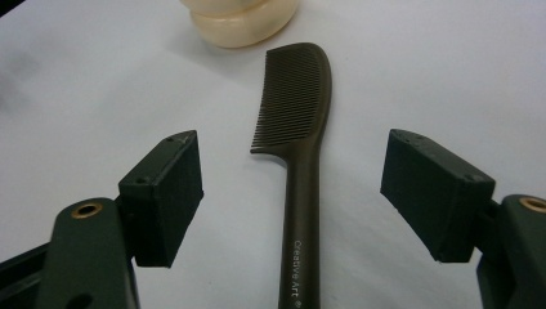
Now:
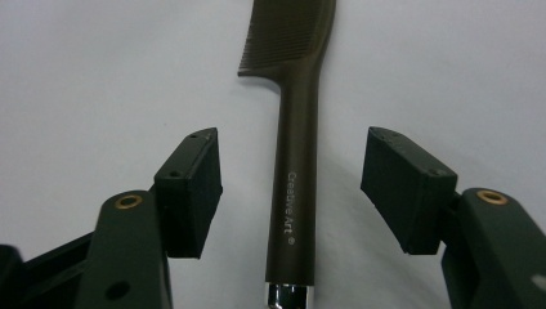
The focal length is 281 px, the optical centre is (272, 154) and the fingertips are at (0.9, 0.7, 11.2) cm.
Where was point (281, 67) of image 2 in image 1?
[287, 145]
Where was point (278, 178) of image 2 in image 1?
[286, 245]
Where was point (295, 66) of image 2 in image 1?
[299, 144]
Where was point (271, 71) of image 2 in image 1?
[279, 149]
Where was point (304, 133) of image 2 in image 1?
[308, 204]
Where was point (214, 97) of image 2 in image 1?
[229, 170]
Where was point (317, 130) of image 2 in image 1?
[319, 201]
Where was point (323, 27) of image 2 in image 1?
[322, 111]
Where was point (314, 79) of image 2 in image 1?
[315, 156]
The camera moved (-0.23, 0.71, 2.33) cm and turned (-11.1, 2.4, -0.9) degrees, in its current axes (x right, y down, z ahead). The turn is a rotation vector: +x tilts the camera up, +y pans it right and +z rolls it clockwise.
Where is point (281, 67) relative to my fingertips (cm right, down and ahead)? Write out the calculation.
Match in image 1: (287, 145)
Lens distortion: small
Corrected for the turn = (287, 145) rotated by (11.1, -2.4, 0.9) degrees = (276, 90)
Disparity in y = 90 - 67 = 23 px
Pixels from centre = 90 - 154 = -64 px
Depth = (focal length * move down - pixels from centre * move ahead) / disparity = (281 * 0.71 - (-64) * 2.33) / 23 = (199.51 - (-149.12)) / 23 = 348.63 / 23 = 15.2 cm
Right of the camera = (x - centre x) * depth / focal length = (281 - 272) * 15.2 / 281 = 0.5 cm
Down from the camera = (y - centre y) * depth / focal length = (67 - 154) * 15.2 / 281 = -4.7 cm
Offset = (right, down, depth) - fingertips = (0.5, -4.7, 15.2) - (0.9, 0.7, 11.2) = (-0.4, -5.4, 4.0) cm
Would the fingertips close on that exact spot? no
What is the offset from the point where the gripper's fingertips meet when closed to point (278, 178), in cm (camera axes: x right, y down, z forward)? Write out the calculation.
Match in image 1: (286, 245)
Lens distortion: small
Corrected for the turn = (286, 245) rotated by (11.1, -2.4, 0.9) degrees = (273, 188)
Disparity in y = 188 - 178 = 10 px
Pixels from centre = 188 - 154 = 34 px
Depth = (focal length * move down - pixels from centre * move ahead) / disparity = (281 * 0.71 - 34 * 2.33) / 10 = (199.51 - 79.22) / 10 = 120.29 / 10 = 12.0 cm
Right of the camera = (x - centre x) * depth / focal length = (278 - 272) * 12.0 / 281 = 0.3 cm
Down from the camera = (y - centre y) * depth / focal length = (178 - 154) * 12.0 / 281 = 1.0 cm
Offset = (right, down, depth) - fingertips = (0.3, 1.0, 12.0) - (0.9, 0.7, 11.2) = (-0.6, 0.3, 0.8) cm
Would the fingertips close on that exact spot? maybe
